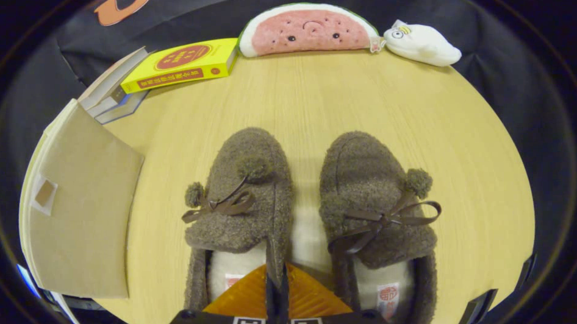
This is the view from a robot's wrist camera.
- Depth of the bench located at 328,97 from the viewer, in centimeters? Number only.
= 27
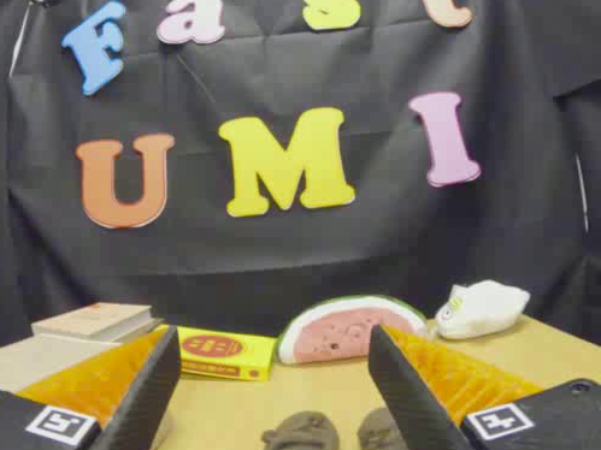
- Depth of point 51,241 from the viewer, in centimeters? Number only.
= 107
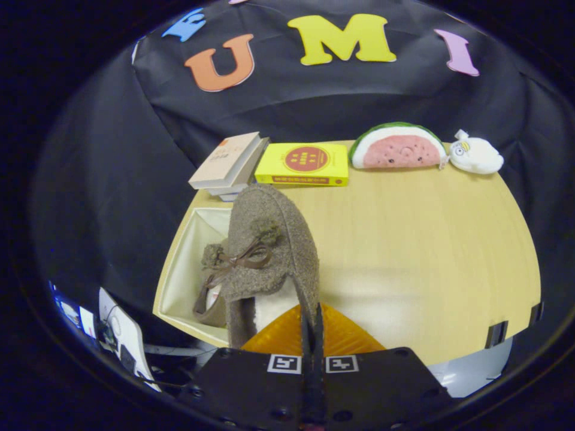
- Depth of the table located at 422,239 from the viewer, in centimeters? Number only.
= 35
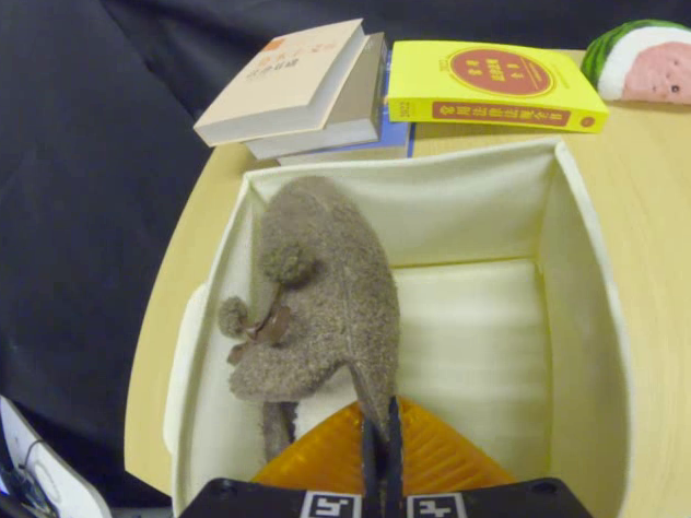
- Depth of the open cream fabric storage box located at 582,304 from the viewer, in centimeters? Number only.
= 14
